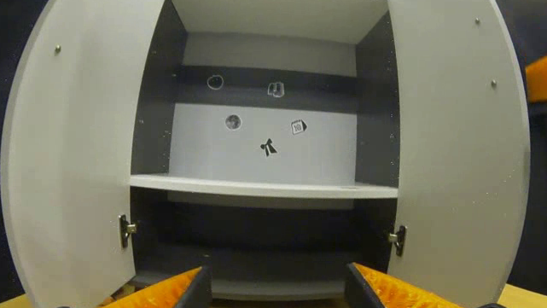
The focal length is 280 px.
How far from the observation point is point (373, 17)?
528 millimetres

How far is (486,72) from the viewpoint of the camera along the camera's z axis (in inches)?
9.02

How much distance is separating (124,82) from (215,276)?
1.300ft

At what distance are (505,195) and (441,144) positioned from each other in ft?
0.45

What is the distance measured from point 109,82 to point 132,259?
1.014ft

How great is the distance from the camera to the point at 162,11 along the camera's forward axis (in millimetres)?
445

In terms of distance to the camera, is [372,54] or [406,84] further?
[372,54]

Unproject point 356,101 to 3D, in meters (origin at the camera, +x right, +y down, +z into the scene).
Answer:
(0.214, -0.156, 0.686)

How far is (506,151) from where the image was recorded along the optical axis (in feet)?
0.68

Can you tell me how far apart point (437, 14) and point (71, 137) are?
0.51 meters

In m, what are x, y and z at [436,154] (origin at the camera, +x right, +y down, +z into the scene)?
(0.225, 0.001, 0.336)

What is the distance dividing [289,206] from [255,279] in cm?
23.4

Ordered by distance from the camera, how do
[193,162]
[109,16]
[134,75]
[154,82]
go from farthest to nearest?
[193,162] > [154,82] > [134,75] > [109,16]

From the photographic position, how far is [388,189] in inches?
16.50

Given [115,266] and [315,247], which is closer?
[115,266]

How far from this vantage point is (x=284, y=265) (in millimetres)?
530

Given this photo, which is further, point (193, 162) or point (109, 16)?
point (193, 162)

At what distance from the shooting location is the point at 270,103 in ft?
2.20

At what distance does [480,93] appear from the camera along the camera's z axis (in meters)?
0.24

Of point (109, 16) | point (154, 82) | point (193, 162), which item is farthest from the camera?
point (193, 162)

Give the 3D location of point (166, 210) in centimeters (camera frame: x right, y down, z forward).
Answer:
(-25.2, 15.0, 60.6)

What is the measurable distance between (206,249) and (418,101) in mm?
549

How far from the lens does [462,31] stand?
0.849 ft
